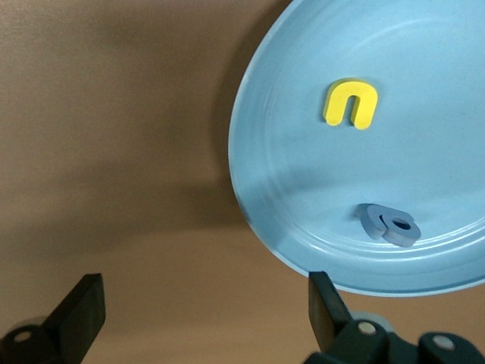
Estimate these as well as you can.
[request] Seen from my wrist camera, is the blue plate @ [445, 40] above or below my line, and how far?
(A) 111 millimetres up (B) 111 millimetres down
[reply] A
[request] how much further forward from the jaw tips to the blue plate @ [445, 40]
[reply] 12 millimetres
[request] What's the horizontal offset of the blue plate @ [445, 40] from the tool tip in this view?
(A) 113 millimetres left (B) 113 millimetres right
[reply] B
